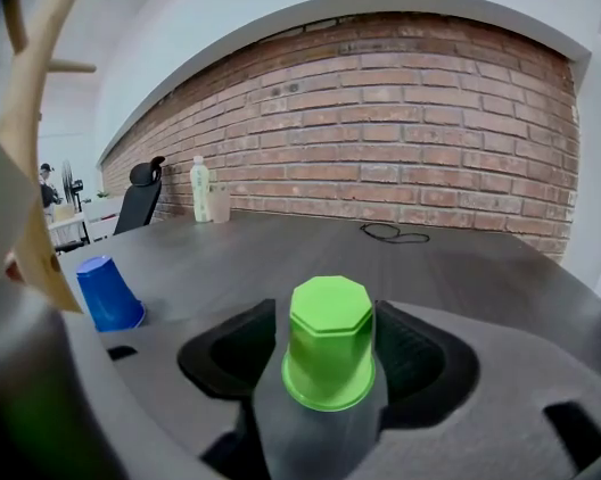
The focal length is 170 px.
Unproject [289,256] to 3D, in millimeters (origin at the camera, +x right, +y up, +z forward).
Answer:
(-20, -31, 321)

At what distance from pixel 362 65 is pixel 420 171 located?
37.0 cm

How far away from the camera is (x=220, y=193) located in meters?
0.53

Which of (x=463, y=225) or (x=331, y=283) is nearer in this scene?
(x=331, y=283)

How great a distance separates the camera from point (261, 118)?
0.53 metres

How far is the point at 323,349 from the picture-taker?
3.30 inches

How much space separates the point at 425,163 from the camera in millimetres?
371

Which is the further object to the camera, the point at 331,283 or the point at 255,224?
the point at 255,224

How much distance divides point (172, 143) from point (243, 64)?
2.101 feet

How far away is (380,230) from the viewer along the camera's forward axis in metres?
0.42

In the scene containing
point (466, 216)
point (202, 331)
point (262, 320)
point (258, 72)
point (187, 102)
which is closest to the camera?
point (202, 331)

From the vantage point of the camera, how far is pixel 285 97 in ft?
1.54

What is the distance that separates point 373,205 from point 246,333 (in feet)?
1.63

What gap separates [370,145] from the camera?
42.1 centimetres

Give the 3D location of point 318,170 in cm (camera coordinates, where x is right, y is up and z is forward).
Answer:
(5.4, 22.4, 51.5)

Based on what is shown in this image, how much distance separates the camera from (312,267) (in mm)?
281

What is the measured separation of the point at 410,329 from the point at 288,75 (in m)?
0.71

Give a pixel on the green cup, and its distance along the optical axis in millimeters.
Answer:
[329,332], 82 millimeters
